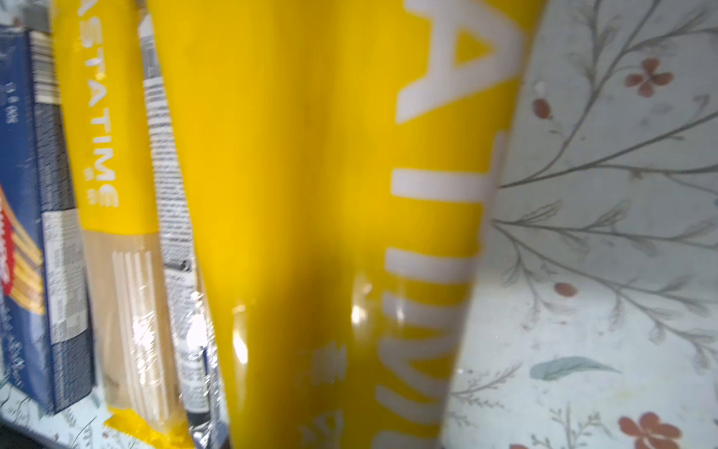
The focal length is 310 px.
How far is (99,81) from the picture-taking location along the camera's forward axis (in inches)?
6.13

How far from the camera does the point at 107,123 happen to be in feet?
0.521

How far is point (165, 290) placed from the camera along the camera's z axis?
18.1 centimetres

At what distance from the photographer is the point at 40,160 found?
184 millimetres

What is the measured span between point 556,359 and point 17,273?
336 mm

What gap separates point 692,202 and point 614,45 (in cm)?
6.0

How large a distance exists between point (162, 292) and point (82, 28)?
14.7 centimetres

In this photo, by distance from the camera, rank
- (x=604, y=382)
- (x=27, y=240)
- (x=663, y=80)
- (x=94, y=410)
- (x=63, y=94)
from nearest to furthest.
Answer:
1. (x=663, y=80)
2. (x=604, y=382)
3. (x=63, y=94)
4. (x=27, y=240)
5. (x=94, y=410)

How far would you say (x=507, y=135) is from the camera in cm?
13.0

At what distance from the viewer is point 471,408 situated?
0.160 metres

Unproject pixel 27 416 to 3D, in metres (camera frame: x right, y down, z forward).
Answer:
(-0.364, 0.198, 0.310)

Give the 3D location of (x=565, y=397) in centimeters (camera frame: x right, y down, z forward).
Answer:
(9.1, 7.1, 14.6)

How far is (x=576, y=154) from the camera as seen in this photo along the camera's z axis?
128mm

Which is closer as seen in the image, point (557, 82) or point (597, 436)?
point (557, 82)

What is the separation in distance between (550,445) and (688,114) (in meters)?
0.139

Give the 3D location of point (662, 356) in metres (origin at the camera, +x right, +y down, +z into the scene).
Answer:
(0.119, 0.048, 0.133)

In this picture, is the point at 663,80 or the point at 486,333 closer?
the point at 663,80

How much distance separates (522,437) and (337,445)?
131 mm

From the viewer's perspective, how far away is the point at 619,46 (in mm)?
118

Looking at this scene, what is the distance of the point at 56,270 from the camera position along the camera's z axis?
0.676ft

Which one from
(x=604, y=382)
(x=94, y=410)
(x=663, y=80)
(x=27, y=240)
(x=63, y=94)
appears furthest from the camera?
(x=94, y=410)

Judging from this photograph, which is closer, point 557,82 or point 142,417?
point 557,82
